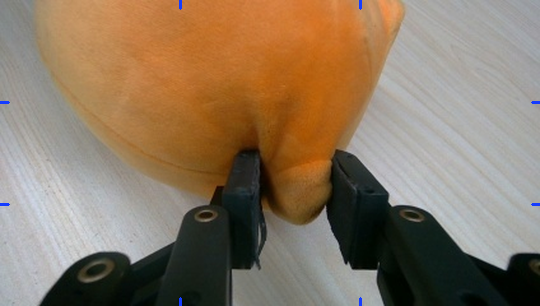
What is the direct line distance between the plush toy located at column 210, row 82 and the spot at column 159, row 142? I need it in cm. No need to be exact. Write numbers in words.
Three centimetres

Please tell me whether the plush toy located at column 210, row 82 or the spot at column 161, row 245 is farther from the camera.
The spot at column 161, row 245

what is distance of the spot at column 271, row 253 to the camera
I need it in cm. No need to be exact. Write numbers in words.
Fourteen centimetres

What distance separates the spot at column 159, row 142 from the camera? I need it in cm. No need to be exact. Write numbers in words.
Nine centimetres

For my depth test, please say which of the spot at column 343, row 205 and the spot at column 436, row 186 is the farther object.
The spot at column 436, row 186

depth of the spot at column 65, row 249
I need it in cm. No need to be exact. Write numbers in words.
Thirteen centimetres

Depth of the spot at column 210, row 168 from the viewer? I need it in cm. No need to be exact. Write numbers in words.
Ten centimetres

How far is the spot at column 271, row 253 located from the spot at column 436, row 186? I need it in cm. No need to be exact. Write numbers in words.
Eleven centimetres

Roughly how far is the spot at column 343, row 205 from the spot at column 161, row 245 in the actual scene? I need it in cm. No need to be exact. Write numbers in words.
Ten centimetres

